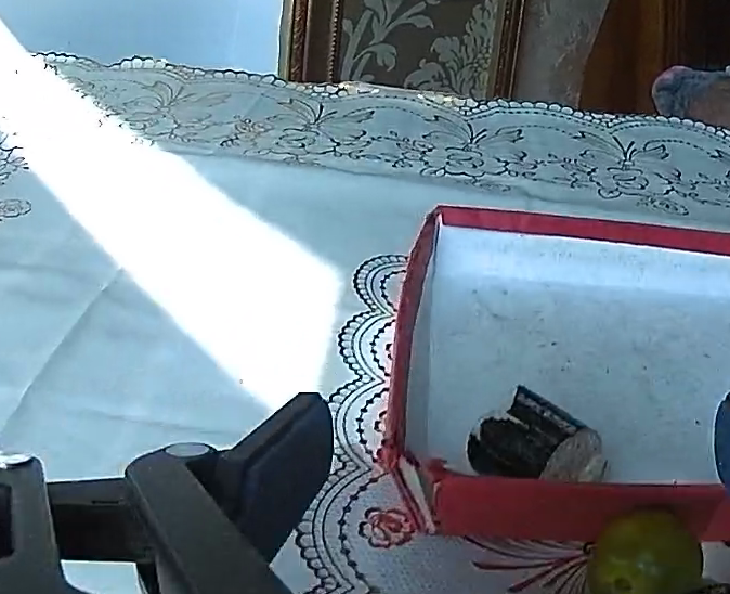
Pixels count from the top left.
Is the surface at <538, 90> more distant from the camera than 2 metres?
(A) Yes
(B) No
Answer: B
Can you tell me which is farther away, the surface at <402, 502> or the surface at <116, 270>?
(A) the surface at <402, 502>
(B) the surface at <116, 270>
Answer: B
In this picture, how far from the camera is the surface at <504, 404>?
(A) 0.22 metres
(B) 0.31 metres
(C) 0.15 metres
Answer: B
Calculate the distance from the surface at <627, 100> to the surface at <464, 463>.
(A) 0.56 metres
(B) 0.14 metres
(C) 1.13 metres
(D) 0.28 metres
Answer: C
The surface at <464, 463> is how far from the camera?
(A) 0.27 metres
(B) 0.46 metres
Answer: A
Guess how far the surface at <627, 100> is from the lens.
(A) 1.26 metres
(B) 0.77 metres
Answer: A
